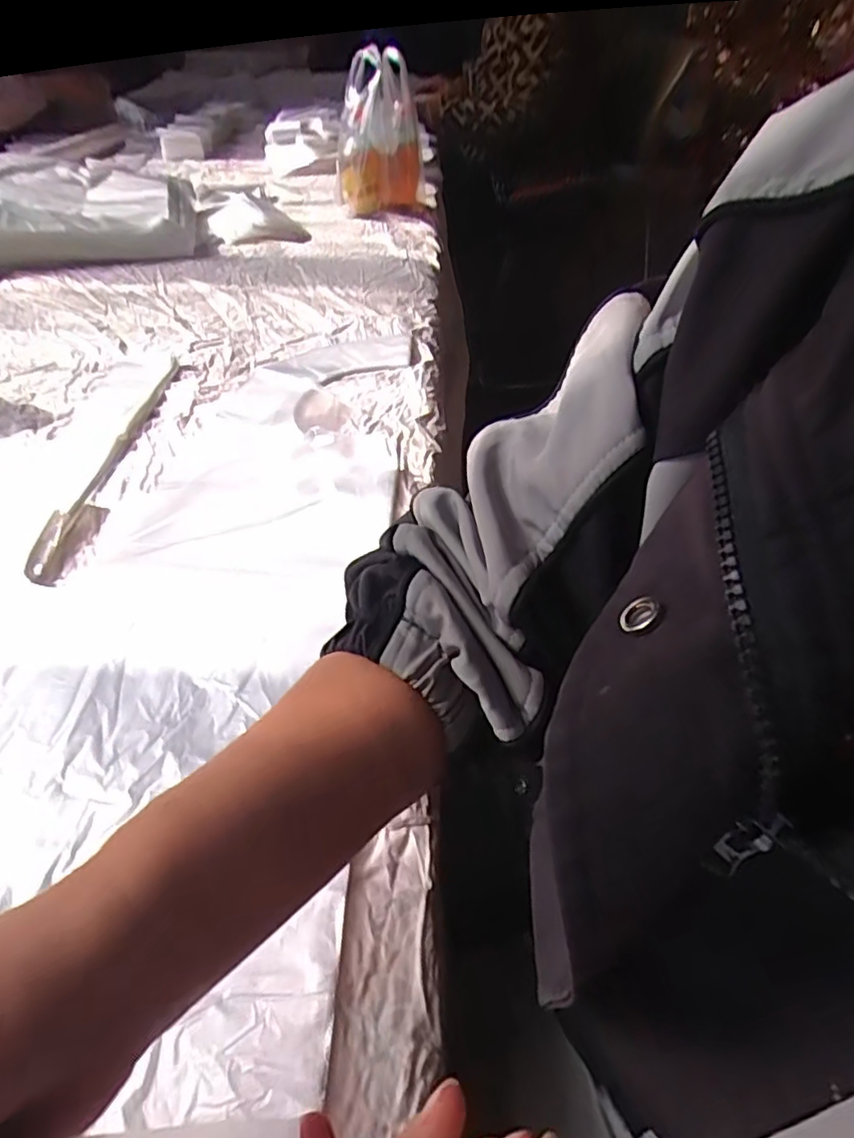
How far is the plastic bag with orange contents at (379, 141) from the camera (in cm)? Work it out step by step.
Opposite edges: (376, 45), (376, 215)
Real size ≈ 29.2 cm
Apparent size = 215 - 45 = 170 px
Focal length ≈ 630 px
Depth = focal length · real size / apparent size = 630 · 29.2 / 170 = 108.2 cm
